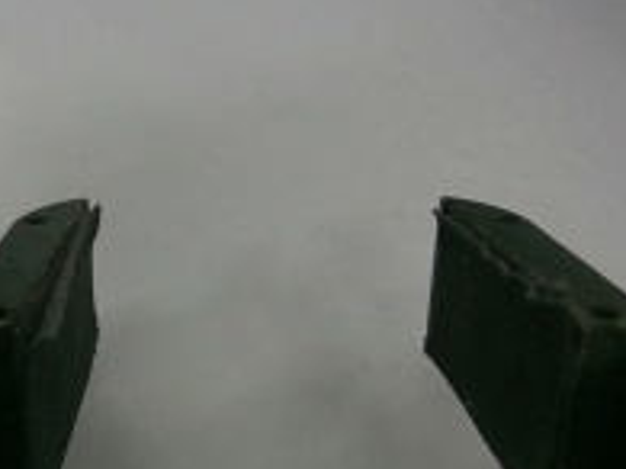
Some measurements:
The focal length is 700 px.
I want to know how far pixel [309, 290] is from the camera. In cm, please. A rough figure will do.

13

Camera-wise, pixel [97, 358] or pixel [264, 187], which is closer?

pixel [97, 358]

camera to pixel [547, 419] distance pls
In cm, please. A rough figure will do.

7

Estimate depth: pixel [614, 149]. In cm, please. A rough figure will do.

18

Can you estimate how far pixel [97, 358] is from pixel [614, 149]? In cm, please. A rough figure will do.

13

Quick sanity check: pixel [65, 72] more than 8 centimetres out from the camera?

Yep

Work out how far pixel [329, 232] is from the camera's viewpoint. In cm, please. A rough figure will do.

14

